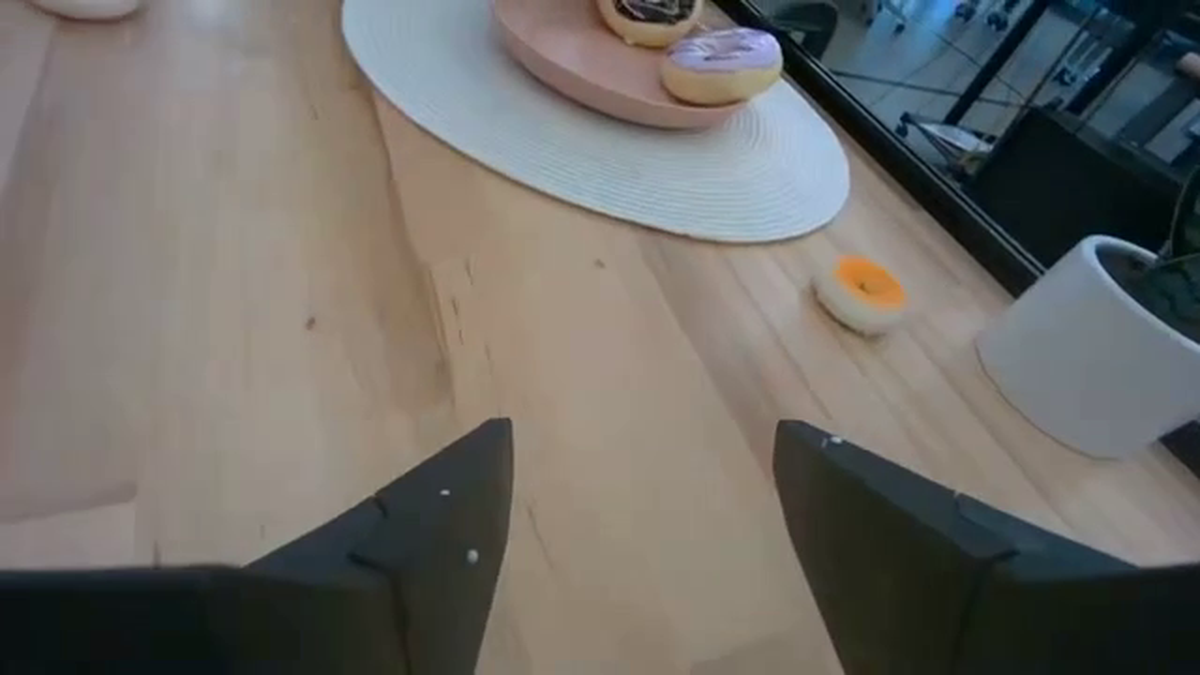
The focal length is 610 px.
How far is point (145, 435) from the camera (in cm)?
17.6
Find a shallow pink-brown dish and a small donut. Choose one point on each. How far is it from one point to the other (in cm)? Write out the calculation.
Shallow pink-brown dish: at (576, 72), depth ≈ 37.2 cm
Small donut: at (722, 64), depth ≈ 39.1 cm
Gap in the image plane ≈ 9.4 cm
Depth gap = 39.1 - 37.2 = 1.9 cm
Straight-line distance = sqrt(gap in the image plane^2 + depth gap^2) = sqrt(9.4^2 + 1.9^2) = 9.6 cm
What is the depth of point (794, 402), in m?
0.27
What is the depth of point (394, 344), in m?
0.23
